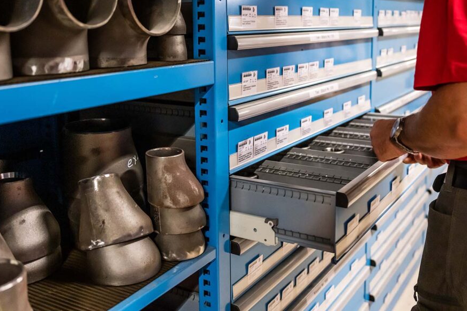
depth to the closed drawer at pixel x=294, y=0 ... 183.3 centimeters
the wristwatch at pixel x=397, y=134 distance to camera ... 165.3 centimeters
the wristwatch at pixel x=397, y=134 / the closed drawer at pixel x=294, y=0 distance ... 41.9 centimeters
